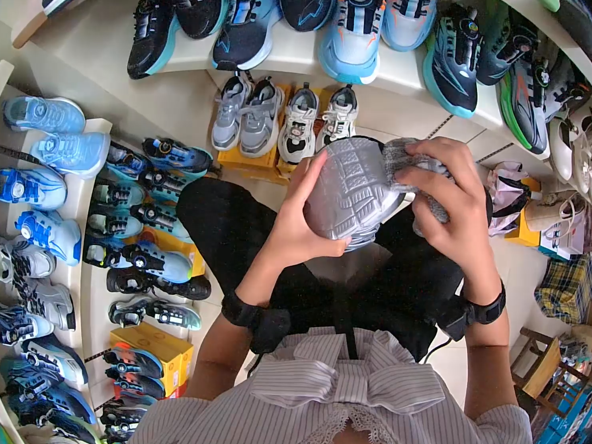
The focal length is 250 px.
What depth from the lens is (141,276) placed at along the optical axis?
0.800 m

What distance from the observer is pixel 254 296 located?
28.9 cm

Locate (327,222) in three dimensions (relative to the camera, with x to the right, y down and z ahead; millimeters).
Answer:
(34, 0, 263)

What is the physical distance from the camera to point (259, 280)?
0.934 ft

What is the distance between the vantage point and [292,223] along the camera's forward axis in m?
0.270

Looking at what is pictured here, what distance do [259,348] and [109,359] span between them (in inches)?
30.77

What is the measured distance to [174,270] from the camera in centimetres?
65.6

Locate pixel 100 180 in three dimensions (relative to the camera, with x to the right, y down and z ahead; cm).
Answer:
(-61.7, -13.5, 58.9)

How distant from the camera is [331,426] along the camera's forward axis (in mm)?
146

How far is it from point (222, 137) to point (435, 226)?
66.8 cm

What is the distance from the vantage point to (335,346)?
0.268 meters

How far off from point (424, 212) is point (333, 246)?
0.343ft

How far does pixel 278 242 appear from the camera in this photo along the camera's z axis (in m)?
0.274

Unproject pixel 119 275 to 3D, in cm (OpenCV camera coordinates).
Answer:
(-65.5, 19.8, 72.3)

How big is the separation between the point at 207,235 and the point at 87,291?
61.0cm

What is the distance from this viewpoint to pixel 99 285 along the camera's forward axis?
659 millimetres
